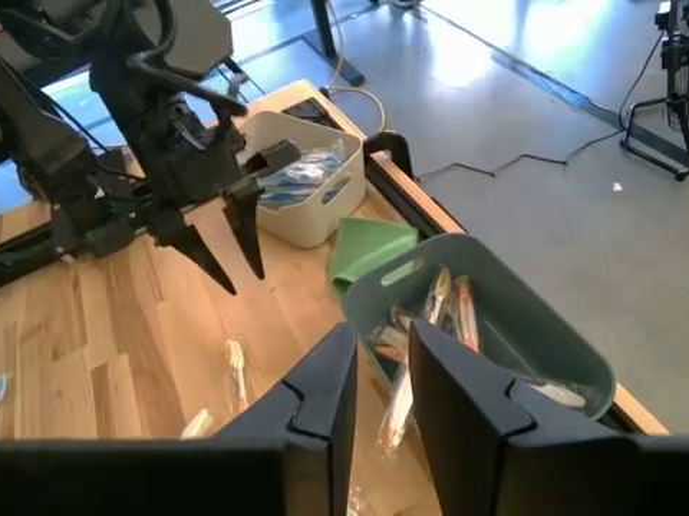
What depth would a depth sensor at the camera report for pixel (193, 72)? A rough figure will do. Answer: Around 309 mm.
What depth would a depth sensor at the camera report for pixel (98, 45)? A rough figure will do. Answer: Around 321 mm.
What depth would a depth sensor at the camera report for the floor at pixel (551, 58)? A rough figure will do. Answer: Around 2226 mm.
